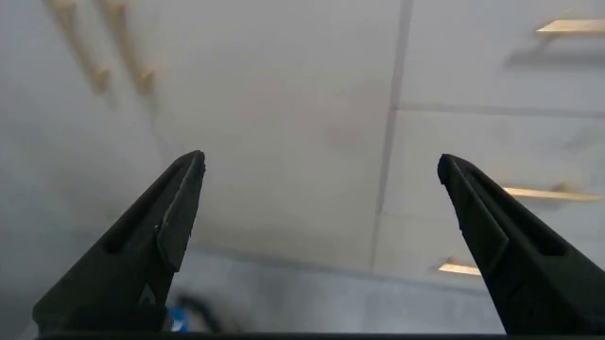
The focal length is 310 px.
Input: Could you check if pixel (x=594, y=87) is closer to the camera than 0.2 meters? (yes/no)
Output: no
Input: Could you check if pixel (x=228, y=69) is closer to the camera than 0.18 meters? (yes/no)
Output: no
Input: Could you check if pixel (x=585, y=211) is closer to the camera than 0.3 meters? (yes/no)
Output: no
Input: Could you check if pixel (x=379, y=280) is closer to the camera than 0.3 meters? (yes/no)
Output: no
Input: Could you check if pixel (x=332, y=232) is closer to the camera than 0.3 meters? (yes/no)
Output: no
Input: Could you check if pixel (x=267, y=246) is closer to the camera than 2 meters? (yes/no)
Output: yes
